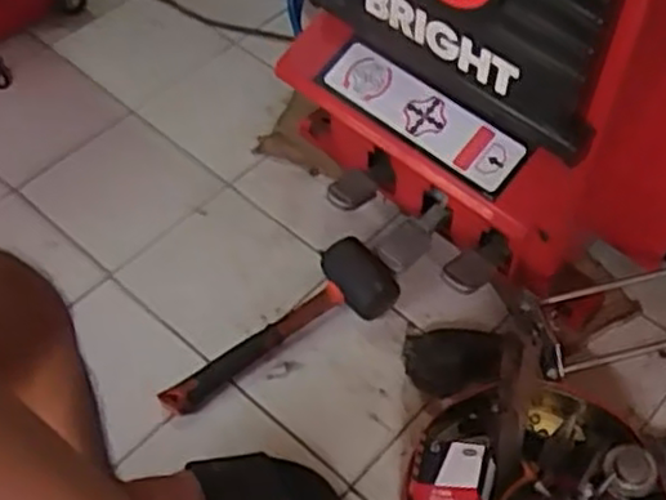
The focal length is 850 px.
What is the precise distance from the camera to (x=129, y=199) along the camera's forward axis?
112.0cm

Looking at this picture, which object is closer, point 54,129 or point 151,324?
point 151,324

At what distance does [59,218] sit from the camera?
3.615 ft

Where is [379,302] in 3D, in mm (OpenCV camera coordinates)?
(53, 59, 971)

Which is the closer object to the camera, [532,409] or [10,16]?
[532,409]

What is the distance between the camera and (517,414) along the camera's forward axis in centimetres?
86.8

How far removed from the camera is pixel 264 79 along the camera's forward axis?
1.23 m

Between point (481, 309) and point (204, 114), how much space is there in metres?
0.49

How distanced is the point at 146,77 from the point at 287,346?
1.643 feet

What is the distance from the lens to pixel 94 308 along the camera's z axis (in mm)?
1021

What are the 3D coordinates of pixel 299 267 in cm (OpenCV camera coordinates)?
(-4.1, 2.1, 104.9)

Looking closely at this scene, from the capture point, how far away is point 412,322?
100.8cm

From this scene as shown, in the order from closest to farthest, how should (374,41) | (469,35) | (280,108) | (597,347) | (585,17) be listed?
1. (585,17)
2. (469,35)
3. (374,41)
4. (597,347)
5. (280,108)

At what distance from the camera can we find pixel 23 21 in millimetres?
1296

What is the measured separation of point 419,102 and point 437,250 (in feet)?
0.74

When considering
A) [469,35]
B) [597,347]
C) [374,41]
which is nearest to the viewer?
[469,35]

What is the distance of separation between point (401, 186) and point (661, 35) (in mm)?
390

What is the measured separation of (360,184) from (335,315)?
0.16 m

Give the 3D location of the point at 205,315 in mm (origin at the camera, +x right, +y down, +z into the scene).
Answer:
(-149, 76, 1010)

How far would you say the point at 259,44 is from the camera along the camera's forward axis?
1.28m

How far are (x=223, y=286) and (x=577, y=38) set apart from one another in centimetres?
52.4

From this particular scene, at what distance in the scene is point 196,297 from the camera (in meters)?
1.03

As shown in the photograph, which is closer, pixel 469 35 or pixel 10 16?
pixel 469 35
